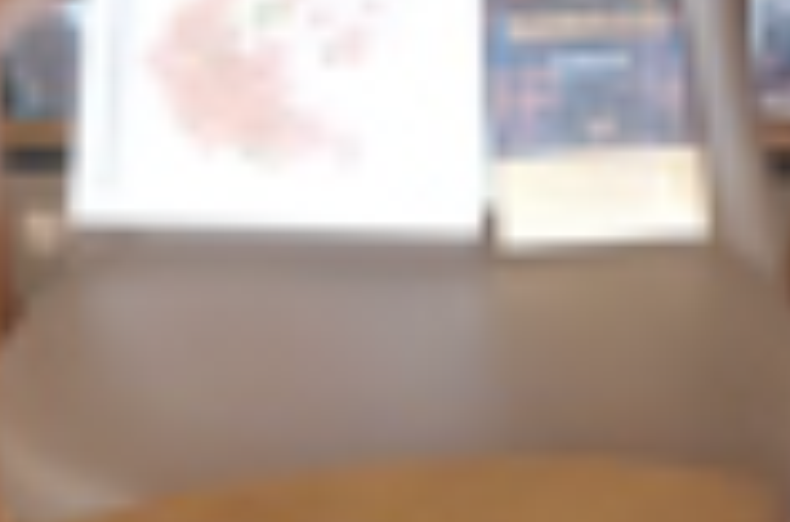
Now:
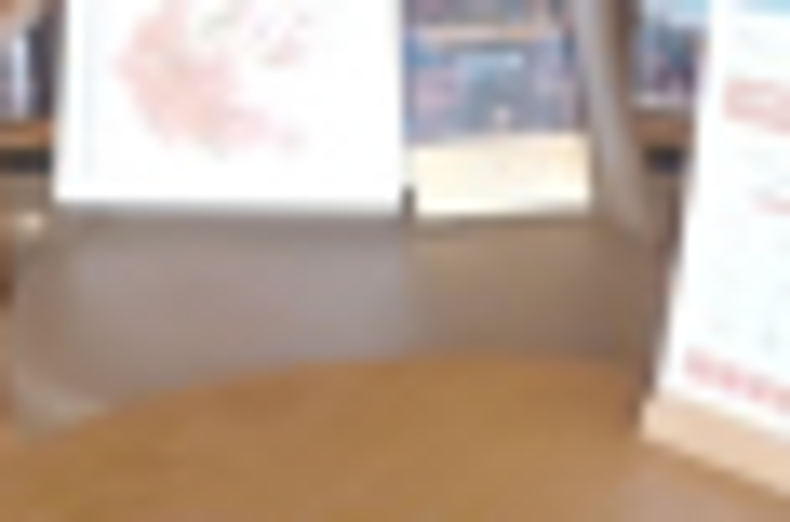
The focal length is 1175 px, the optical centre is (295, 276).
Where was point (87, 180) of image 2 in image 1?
[110, 195]
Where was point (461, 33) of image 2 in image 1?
[556, 24]
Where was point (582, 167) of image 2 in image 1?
[696, 186]
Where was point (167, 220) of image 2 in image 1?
[204, 244]
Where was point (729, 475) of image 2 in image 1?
out of view
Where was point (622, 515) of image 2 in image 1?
out of view
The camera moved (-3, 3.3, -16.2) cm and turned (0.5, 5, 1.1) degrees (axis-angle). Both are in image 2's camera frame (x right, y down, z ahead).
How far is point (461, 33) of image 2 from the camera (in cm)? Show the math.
Match in image 1: (556, 24)
Lens distortion: too large to triangulate
Depth ~ 102.0 cm
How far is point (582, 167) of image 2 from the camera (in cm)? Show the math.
Match in image 1: (696, 186)
Lens distortion: too large to triangulate
Depth ~ 100.7 cm
